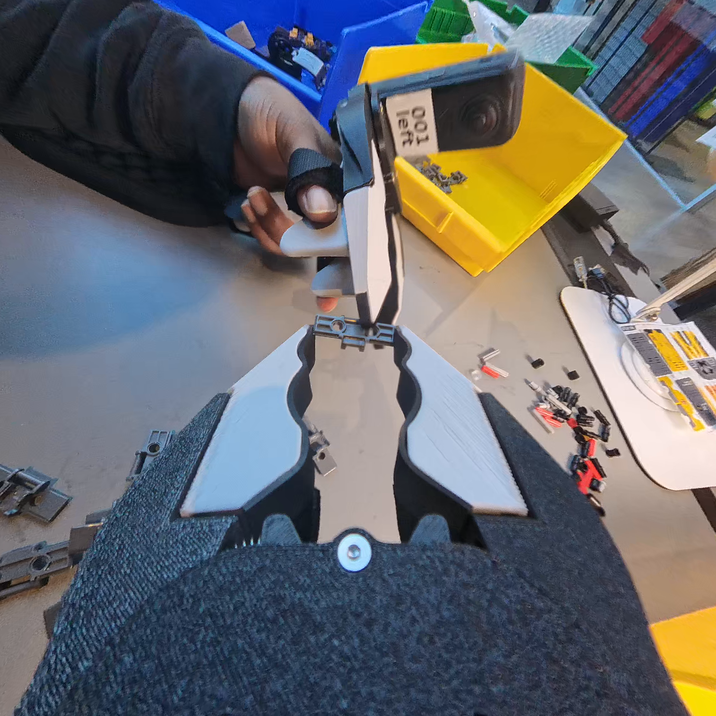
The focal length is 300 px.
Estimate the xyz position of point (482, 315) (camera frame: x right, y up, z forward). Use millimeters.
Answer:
(124, 43, 300)

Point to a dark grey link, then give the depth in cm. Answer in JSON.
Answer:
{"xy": [350, 331], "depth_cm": 13.9}

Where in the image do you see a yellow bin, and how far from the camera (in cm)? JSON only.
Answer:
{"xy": [542, 186], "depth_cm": 44.9}

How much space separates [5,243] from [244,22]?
42.5cm

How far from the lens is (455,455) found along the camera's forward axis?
0.073 metres

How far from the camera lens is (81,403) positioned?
167 millimetres

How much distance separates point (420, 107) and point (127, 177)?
0.216 metres

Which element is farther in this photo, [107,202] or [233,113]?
[107,202]

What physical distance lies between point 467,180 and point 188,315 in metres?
0.396

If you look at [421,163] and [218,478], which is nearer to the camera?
[218,478]

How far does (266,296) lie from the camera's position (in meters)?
0.235

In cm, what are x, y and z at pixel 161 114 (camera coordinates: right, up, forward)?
(-12.5, 15.5, 19.1)

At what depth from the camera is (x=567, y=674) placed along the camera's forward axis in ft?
0.129

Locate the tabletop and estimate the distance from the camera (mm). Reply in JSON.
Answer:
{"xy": [116, 310], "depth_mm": 197}

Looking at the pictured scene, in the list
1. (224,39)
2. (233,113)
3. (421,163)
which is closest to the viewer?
(233,113)

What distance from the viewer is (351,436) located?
0.204m

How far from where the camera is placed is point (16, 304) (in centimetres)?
18.1

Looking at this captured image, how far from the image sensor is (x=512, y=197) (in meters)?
0.427

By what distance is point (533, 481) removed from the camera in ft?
0.222

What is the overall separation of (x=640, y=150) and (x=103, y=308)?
5.132 metres
